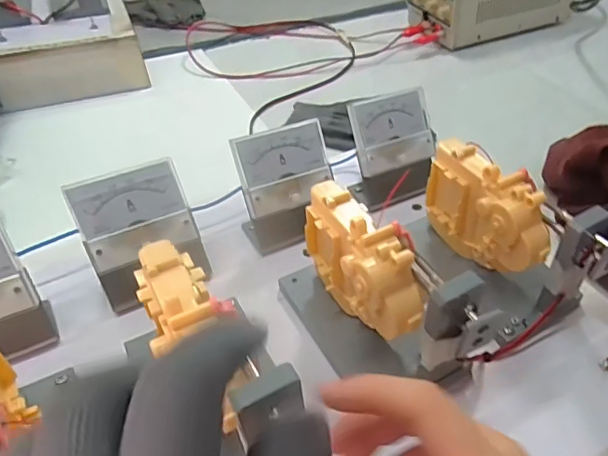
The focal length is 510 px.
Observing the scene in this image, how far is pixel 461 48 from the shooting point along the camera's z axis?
76.9 cm

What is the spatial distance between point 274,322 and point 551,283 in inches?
6.83

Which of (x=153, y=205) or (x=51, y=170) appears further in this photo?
(x=51, y=170)

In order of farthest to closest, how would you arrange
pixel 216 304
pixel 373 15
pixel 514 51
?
pixel 373 15, pixel 514 51, pixel 216 304

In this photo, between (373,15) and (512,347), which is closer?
(512,347)

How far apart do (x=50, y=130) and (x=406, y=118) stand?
42.7 centimetres

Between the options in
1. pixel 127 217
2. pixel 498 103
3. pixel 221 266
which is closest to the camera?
pixel 127 217

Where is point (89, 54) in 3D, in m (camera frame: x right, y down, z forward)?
(-0.259, -0.213, 0.673)

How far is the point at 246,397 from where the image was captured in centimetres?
19.6

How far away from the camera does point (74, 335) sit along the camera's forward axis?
336 millimetres

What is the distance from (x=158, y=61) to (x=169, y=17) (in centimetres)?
12.1

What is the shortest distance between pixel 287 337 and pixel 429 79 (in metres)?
0.526

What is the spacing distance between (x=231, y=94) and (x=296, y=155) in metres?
0.355

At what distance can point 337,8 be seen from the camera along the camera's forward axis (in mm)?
1397

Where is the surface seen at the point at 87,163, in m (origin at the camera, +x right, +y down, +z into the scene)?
(-0.232, -0.069, 0.591)

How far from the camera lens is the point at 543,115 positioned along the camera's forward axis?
0.637 meters

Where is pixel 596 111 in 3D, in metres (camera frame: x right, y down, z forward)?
(0.381, -0.152, 0.619)

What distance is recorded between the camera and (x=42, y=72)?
0.662 meters

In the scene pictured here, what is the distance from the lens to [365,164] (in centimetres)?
37.9

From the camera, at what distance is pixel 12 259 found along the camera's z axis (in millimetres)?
304

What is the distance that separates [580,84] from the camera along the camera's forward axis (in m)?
0.668

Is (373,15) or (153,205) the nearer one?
(153,205)

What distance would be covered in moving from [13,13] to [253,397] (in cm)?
68.1
